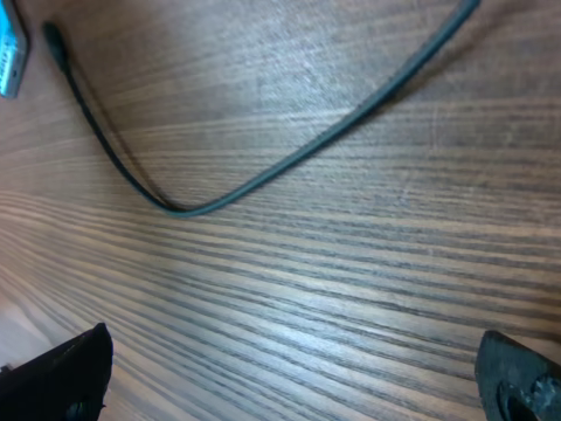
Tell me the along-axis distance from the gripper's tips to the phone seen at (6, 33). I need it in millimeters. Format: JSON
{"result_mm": 221}
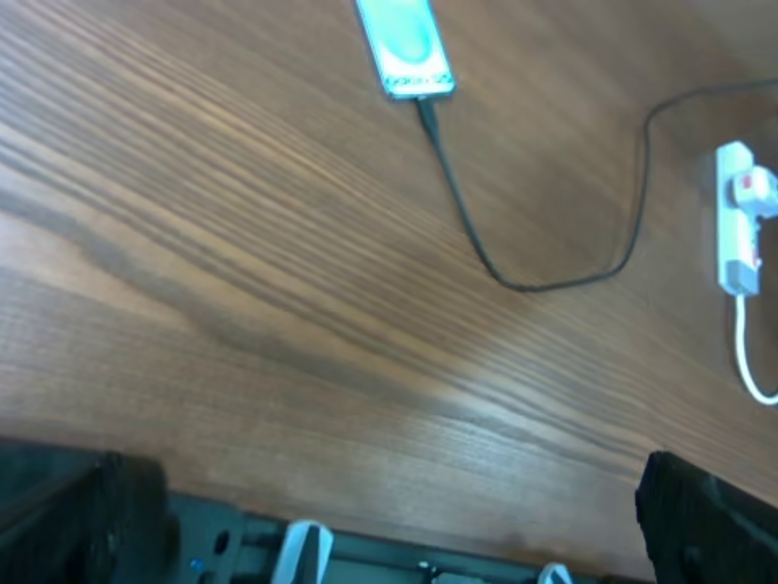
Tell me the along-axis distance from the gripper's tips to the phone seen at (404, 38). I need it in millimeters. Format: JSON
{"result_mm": 382}
